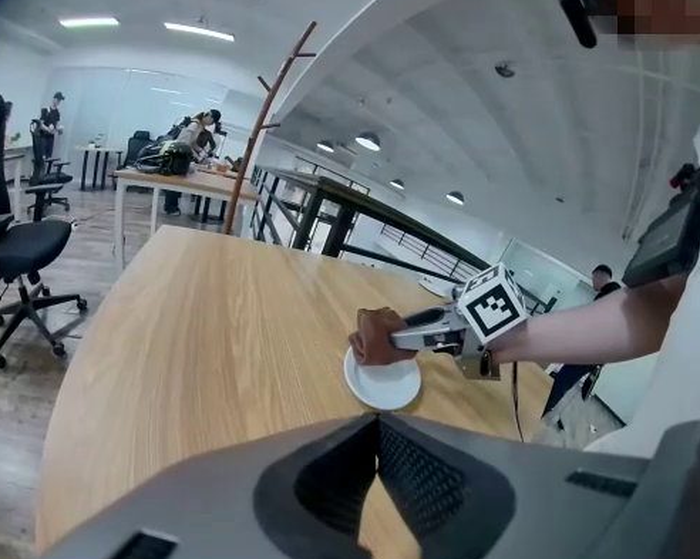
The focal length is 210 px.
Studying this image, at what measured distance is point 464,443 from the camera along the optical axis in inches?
2.33

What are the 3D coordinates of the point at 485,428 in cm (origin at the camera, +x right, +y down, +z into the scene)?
(22.2, 24.4, 26.1)

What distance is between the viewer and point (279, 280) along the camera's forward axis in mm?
477

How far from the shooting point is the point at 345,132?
18.799ft

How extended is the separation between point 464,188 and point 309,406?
687.8cm

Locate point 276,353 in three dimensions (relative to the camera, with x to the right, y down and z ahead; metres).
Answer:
(-0.102, 0.099, 0.277)

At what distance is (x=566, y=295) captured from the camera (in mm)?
3488

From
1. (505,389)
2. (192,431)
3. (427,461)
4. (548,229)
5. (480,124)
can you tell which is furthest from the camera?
(548,229)

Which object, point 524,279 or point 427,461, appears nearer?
point 427,461

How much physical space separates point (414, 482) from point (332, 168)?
23.929ft

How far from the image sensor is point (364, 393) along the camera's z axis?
0.838 ft

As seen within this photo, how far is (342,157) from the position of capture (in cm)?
629.6

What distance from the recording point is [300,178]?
0.995m

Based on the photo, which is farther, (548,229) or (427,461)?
(548,229)

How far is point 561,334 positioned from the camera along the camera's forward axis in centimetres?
19.9

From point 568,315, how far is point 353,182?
23.679 feet

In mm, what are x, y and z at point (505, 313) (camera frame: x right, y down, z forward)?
(191, 38, 223)

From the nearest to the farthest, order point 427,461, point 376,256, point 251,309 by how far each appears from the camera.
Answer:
point 427,461 → point 251,309 → point 376,256

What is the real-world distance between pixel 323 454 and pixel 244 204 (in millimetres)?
1627

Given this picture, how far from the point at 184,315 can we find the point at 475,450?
35.6cm

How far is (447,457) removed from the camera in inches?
2.01

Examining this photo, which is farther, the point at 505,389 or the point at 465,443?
the point at 505,389

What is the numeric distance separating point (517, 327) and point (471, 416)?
176 millimetres
